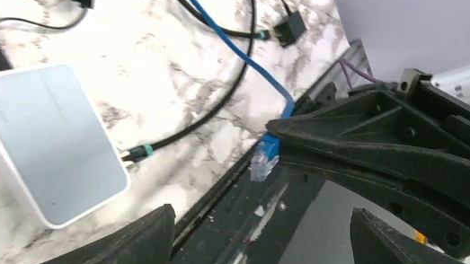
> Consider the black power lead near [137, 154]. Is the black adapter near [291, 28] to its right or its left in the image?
right
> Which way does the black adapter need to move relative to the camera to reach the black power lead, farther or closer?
closer
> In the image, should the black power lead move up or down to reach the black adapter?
up
